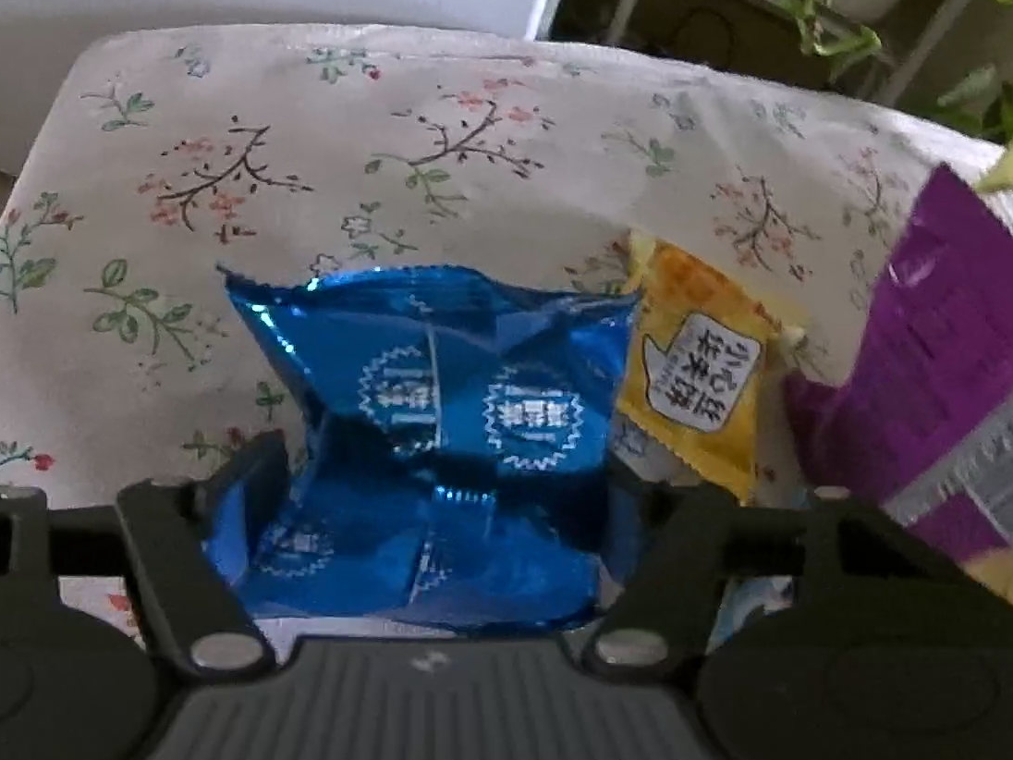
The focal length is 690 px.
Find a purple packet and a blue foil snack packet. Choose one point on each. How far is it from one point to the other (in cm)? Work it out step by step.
Purple packet: at (979, 417), depth ≈ 11.7 cm
Blue foil snack packet: at (455, 397), depth ≈ 11.6 cm
Gap in the image plane ≈ 12.1 cm
Depth gap = 11.7 - 11.6 = 0.1 cm
Distance = √(gap in the image plane² + depth gap²) = √(12.1² + 0.1²) = 12.1 cm
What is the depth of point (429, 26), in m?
0.278
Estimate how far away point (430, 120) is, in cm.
24.3
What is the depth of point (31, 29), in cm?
34.7
